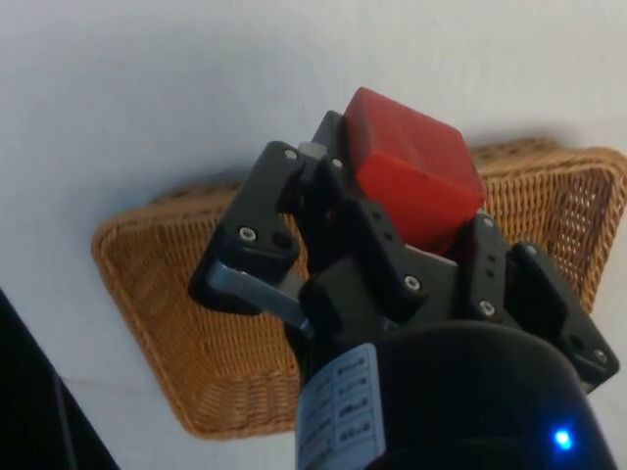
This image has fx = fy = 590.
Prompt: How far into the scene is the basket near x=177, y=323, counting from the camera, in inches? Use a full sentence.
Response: The basket near x=177, y=323 lies at roughly 21.5 in from the camera.

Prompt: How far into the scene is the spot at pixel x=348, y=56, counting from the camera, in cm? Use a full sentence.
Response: The spot at pixel x=348, y=56 appears at a camera distance of 41.5 cm.

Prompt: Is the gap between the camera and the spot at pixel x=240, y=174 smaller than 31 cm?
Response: Nope

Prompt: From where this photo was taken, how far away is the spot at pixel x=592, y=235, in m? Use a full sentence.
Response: The range from the camera to the spot at pixel x=592, y=235 is 0.475 m.

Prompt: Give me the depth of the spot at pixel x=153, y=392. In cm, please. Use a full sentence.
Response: The spot at pixel x=153, y=392 has a depth from the camera of 65.6 cm.

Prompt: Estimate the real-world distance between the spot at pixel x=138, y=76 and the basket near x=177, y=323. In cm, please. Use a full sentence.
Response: A string stretched from the spot at pixel x=138, y=76 to the basket near x=177, y=323 would measure 22.9 cm.

